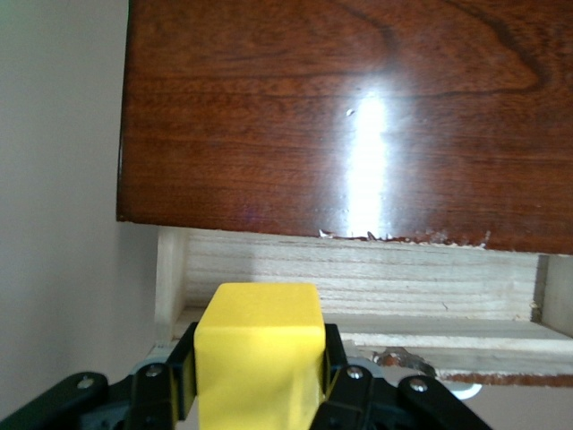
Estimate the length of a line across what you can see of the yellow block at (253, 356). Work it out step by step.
Actual size ≈ 4.8 cm
Endpoints: (195, 356), (321, 356)
Apparent size = 321 - 195 = 126 px
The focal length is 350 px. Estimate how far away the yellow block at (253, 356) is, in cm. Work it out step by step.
Depth = focal length · actual size / apparent size = 350 · 4.8 / 126 = 13.3 cm
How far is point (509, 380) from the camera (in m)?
0.231
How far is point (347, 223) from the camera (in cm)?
19.1
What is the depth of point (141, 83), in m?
0.179
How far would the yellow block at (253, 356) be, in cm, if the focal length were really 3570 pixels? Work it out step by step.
Depth = focal length · actual size / apparent size = 3570 · 4.8 / 126 = 136.0 cm
